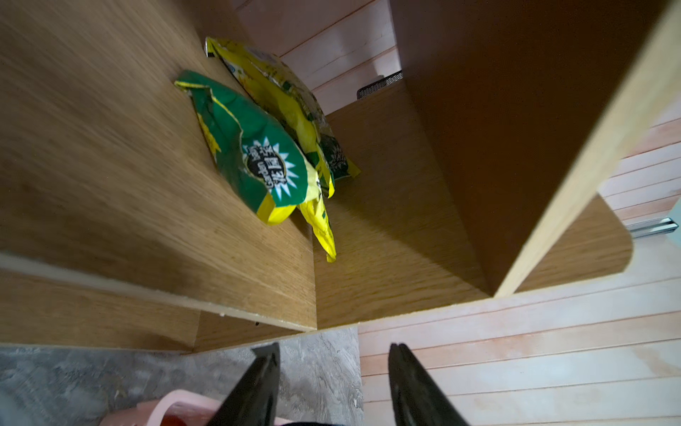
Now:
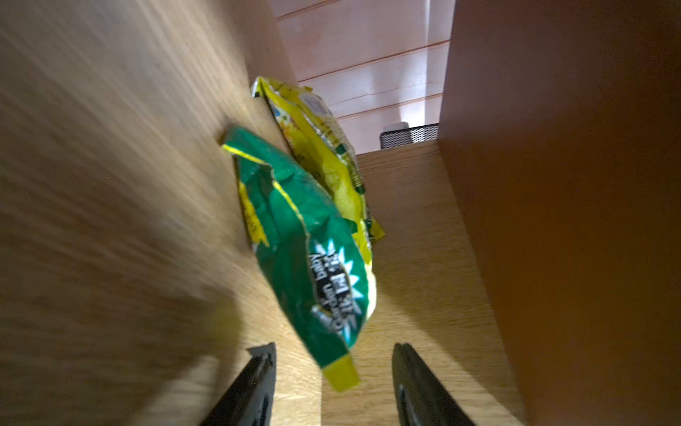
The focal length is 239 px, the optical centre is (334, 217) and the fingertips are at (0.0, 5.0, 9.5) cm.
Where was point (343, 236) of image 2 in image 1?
[279, 137]
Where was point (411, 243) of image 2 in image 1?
[384, 173]
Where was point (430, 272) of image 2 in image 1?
[401, 192]
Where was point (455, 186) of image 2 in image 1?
[421, 114]
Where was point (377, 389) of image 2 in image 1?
[361, 294]
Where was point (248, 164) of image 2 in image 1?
[198, 95]
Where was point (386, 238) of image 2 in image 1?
[361, 174]
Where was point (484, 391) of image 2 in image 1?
[451, 275]
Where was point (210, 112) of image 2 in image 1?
[163, 61]
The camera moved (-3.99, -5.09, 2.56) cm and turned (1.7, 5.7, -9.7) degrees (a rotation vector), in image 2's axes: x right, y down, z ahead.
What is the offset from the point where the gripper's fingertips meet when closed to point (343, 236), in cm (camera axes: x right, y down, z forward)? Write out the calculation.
Match in image 1: (279, 137)
Lens distortion: small
Corrected for the turn = (279, 137) rotated by (-1.7, -5.7, 9.7) degrees = (268, 133)
Disparity in y = 133 − 236 = -103 px
Pixels from centre = 133 − 217 = -84 px
Depth = (focal length × move down − pixels from centre × move ahead) ÷ disparity = (239 × (-5.09) − (-84) × 2.56) ÷ (-103) = (-1216.51 − (-215.04)) ÷ (-103) = -1001.47 ÷ (-103) = 9.7 cm
Right of the camera = (x − centre x) × depth ÷ focal length = (343 − 334) × 9.7 ÷ 239 = 0.4 cm
Down from the camera = (y − centre y) × depth ÷ focal length = (236 − 217) × 9.7 ÷ 239 = 0.8 cm
Offset = (right, down, depth) − fingertips = (0.4, 0.8, 9.7) − (0.0, 5.0, 9.5) = (0.4, -4.2, 0.2) cm
If I closed now, would that point be between the fingertips? no
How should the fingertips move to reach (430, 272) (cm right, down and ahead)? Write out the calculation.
Match in image 1: (401, 192)
Lens distortion: small, but non-square pixels can throw off triangulation
Depth ≈ 20.8 cm
Right of the camera ≈ 8.4 cm
Down from the camera ≈ 4.5 cm
Offset = (right, down, depth) − fingertips = (8.4, 4.5, 20.8) − (0.0, 5.0, 9.5) = (8.4, -0.5, 11.3) cm
If I closed now, would that point be between the fingertips? no
